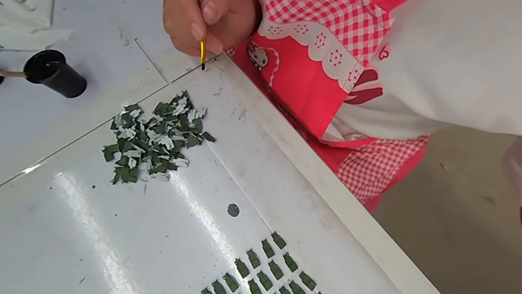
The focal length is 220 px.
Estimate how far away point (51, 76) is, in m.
0.209
